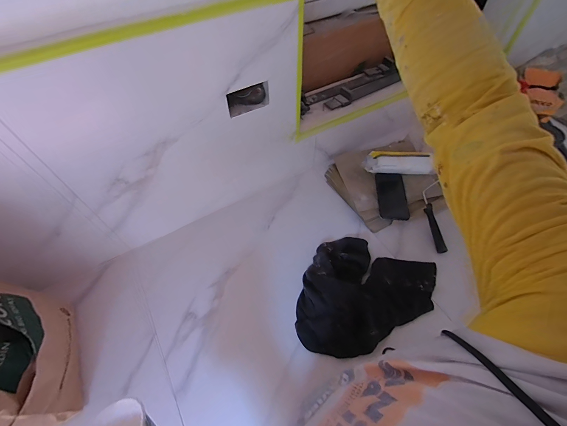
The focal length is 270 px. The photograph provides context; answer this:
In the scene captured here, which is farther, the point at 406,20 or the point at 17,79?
the point at 17,79

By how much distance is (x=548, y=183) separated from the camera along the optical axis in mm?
211

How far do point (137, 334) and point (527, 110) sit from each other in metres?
0.801

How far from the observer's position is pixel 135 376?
60.3 centimetres

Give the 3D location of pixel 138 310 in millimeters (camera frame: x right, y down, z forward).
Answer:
(-360, 244, 685)

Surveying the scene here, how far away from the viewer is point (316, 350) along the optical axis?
60.7cm

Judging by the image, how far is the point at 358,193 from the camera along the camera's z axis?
84.8 centimetres

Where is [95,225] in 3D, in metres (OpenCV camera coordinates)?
(-0.448, 0.029, 0.656)

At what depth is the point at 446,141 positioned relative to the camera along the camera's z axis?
28.2 cm

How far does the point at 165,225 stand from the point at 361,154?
0.673 metres

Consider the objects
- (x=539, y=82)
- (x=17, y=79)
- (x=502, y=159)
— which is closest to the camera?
(x=502, y=159)

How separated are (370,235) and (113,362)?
71.0 centimetres

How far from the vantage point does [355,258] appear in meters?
0.712

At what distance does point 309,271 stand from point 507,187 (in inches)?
19.46

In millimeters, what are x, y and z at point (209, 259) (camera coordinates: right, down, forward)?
(-222, 141, 828)

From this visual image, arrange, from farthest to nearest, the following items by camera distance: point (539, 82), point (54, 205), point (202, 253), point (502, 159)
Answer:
point (539, 82) > point (202, 253) > point (54, 205) > point (502, 159)

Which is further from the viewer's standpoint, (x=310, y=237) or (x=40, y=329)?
(x=310, y=237)

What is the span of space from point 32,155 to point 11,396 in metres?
0.403

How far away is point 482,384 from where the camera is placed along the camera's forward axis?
18.0 cm

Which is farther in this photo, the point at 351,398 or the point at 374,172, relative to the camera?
the point at 374,172

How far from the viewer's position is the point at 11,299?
0.513 meters

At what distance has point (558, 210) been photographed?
0.197 metres

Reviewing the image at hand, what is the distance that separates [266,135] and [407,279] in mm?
582
